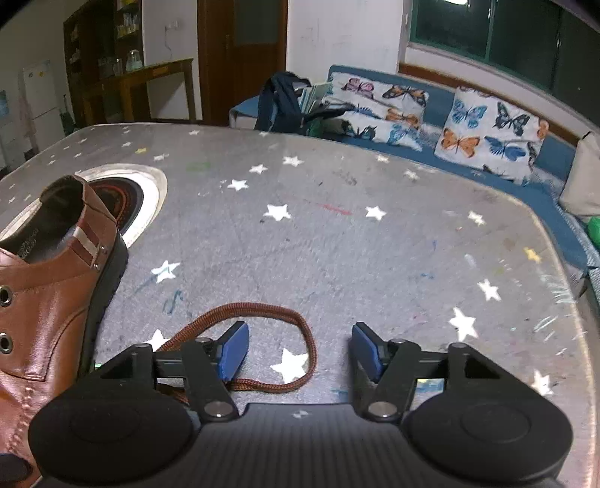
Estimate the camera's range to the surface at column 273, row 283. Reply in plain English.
Approximately 0.201 meters.
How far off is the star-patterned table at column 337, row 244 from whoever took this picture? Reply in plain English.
0.235 meters or so.
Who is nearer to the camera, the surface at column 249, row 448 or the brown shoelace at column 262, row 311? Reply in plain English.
Closer: the surface at column 249, row 448
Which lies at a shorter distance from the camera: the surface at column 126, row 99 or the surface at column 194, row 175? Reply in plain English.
The surface at column 194, row 175 is closest.
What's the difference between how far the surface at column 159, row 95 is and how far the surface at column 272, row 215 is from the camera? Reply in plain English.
About 1.946 meters.
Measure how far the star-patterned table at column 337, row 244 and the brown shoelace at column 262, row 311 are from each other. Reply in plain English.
They're about 0.093 meters apart.
